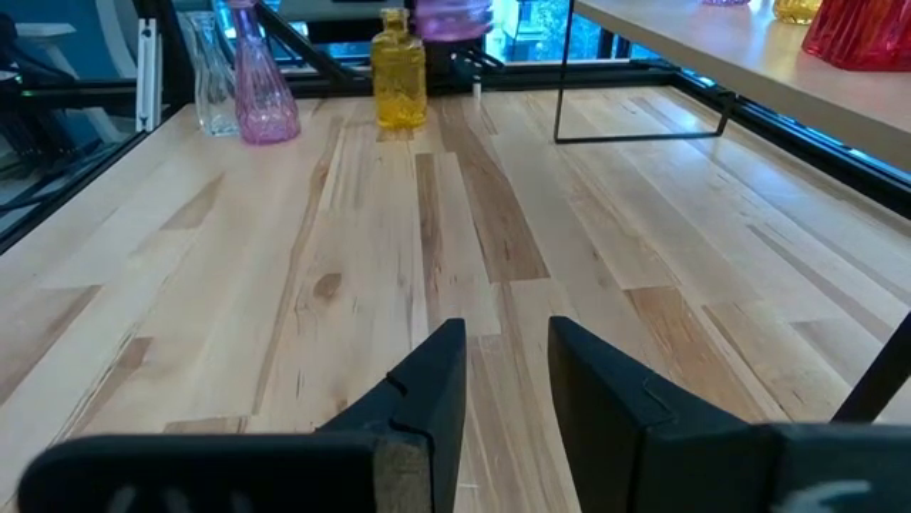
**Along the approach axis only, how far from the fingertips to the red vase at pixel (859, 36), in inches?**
5 inches.

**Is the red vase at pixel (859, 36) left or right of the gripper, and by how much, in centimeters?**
17 centimeters right.

